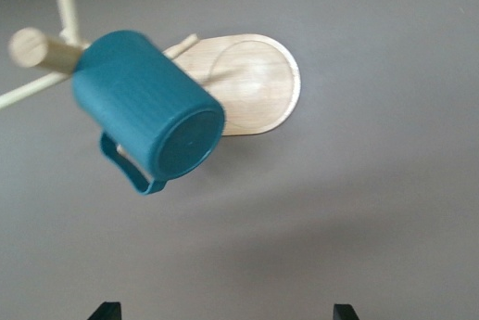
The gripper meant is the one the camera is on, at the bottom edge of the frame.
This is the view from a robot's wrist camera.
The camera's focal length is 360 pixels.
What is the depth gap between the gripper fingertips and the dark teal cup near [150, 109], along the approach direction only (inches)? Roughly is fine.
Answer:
3 in
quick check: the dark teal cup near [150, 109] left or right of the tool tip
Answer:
left
